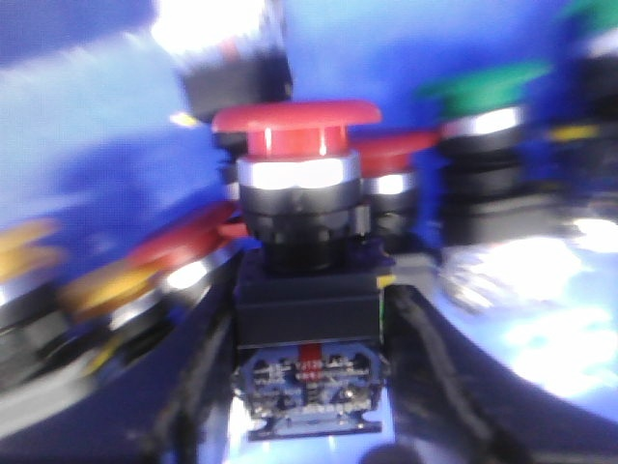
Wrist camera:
Suppose the lens is sharp at the distance of the red button at pixel (194, 237). Is the red-capped button at pixel (288, 130) blurry from being in front of the focus or behind the focus? in front of the focus
Suppose the red-capped button at pixel (288, 130) and the red button at pixel (194, 237) traded spots. Would the red-capped button at pixel (288, 130) then be nearer the camera than the red button at pixel (194, 237)? no
The gripper is over the red-capped button at pixel (288, 130) and must go to the red button at pixel (194, 237). Which way across the image should it move, right or left? left
If x runs from the photo's left edge rightward, is the red-capped button at pixel (288, 130)'s x minus the red button at pixel (194, 237)'s x negative? no
